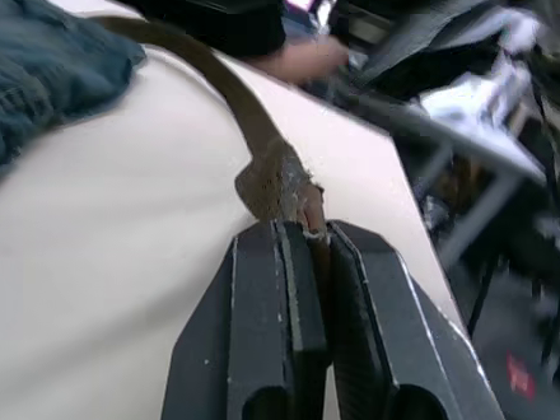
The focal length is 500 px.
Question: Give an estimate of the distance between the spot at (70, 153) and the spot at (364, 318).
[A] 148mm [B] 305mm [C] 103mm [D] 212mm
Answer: B

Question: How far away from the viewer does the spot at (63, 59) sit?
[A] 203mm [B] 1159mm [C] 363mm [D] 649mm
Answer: C

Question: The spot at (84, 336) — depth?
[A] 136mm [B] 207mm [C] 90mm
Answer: B

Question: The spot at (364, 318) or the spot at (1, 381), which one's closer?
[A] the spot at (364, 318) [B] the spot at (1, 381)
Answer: A

